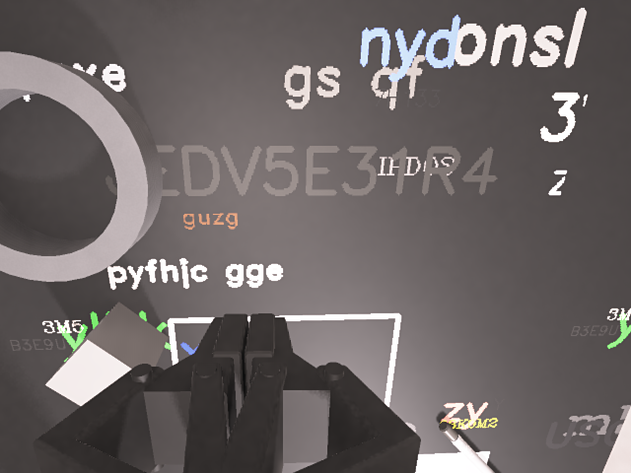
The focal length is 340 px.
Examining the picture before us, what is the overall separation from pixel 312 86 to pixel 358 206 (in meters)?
0.068

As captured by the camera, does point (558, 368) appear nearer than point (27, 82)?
No

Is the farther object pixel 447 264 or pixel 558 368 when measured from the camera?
pixel 558 368

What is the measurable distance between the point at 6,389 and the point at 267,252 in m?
0.193

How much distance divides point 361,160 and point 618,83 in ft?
0.457

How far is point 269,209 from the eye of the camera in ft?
0.616

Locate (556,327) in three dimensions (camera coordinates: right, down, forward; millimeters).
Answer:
(159, 61, 241)

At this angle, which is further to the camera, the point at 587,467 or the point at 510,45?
the point at 587,467

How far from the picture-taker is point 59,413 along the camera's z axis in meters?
0.212

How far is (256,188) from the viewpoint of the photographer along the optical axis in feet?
0.600

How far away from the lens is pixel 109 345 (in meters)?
0.166

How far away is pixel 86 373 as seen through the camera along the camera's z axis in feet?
0.537

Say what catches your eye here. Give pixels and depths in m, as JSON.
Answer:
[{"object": "block", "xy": [107, 355], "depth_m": 0.162}]

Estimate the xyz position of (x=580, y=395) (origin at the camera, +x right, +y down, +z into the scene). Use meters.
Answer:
(0.191, 0.116, 0.265)

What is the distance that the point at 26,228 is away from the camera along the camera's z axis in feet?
0.555

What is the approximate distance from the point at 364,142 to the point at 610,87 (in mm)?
132

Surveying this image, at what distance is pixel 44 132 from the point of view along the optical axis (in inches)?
6.24

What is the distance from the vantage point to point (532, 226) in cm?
21.4
